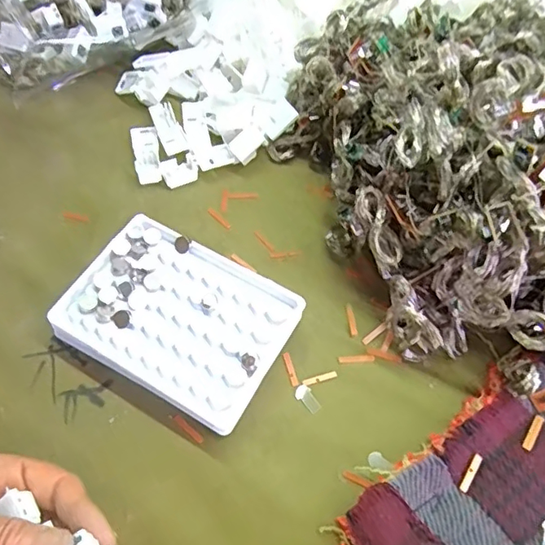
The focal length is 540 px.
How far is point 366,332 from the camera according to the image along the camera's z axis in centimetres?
34.7

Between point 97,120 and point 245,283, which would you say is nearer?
point 245,283

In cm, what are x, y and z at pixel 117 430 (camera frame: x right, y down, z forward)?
(-9.0, 9.2, 30.4)

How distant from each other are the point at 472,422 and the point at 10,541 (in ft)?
0.78

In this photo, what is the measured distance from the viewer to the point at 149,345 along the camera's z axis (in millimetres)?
316

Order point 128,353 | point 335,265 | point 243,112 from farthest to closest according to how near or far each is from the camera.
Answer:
point 243,112 > point 335,265 > point 128,353

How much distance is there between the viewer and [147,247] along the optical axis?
0.35 m

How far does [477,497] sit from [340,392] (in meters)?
0.09

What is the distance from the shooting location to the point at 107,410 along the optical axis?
31.1 centimetres

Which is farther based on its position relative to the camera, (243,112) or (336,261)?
(243,112)

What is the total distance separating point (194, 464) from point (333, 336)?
0.383 feet

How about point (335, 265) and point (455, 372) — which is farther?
point (335, 265)

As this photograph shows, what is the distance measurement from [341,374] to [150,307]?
0.407 ft

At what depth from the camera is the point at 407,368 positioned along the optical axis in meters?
0.34

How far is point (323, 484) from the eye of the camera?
0.29 m

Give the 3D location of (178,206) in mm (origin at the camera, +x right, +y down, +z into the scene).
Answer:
(-69, -48, 393)

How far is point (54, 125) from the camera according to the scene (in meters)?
0.42

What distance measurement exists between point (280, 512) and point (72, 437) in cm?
12.6

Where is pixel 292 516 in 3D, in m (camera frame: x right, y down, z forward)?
(0.011, 0.131, 0.285)

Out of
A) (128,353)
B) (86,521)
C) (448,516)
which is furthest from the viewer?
(128,353)

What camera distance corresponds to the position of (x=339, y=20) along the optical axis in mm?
386

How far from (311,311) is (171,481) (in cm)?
13.5

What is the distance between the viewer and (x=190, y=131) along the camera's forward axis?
424mm
